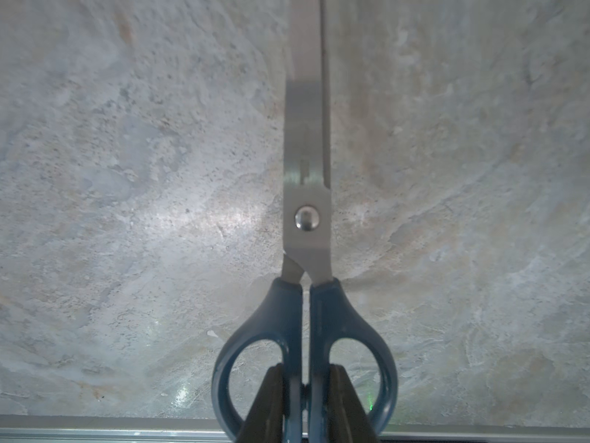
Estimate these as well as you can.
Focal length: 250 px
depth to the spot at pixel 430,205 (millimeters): 108
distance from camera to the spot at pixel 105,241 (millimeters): 128
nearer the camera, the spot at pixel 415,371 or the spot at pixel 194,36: spot at pixel 194,36
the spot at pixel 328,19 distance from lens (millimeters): 83
